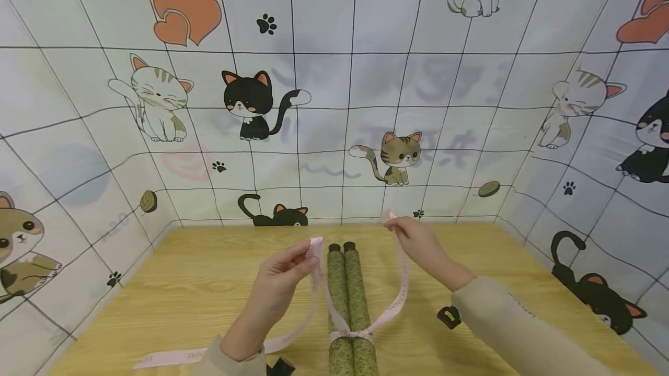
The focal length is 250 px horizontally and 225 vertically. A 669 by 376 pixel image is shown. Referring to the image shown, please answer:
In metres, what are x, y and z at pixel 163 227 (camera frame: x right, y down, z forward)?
(-0.451, 0.115, 0.670)

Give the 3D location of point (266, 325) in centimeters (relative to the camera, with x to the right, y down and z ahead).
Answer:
(-7.8, 18.6, 30.4)

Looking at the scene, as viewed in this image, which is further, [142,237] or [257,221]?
[257,221]

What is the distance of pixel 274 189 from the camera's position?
2.239 feet

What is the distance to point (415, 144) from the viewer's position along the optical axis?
0.633 m

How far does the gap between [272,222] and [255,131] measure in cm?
30.6

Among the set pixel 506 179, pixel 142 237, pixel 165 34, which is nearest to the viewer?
pixel 165 34

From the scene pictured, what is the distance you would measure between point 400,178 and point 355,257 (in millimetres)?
272

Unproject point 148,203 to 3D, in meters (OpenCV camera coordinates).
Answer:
(-0.450, 0.040, 0.612)

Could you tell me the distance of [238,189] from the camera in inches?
26.39

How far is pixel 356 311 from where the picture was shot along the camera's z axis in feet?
1.507

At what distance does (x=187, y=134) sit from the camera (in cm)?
57.3

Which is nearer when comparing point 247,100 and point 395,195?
point 247,100

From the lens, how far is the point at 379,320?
43.1 cm

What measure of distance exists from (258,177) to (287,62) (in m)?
0.312

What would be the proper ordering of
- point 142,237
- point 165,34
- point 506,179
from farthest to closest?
point 506,179, point 142,237, point 165,34

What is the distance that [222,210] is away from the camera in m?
0.706

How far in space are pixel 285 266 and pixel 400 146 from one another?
45.3 cm

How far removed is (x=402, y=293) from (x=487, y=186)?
1.475 feet

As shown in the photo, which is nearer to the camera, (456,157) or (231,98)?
(231,98)

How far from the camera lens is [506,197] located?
28.37 inches

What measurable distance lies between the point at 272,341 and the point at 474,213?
0.659 meters

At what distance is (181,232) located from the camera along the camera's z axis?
690 mm
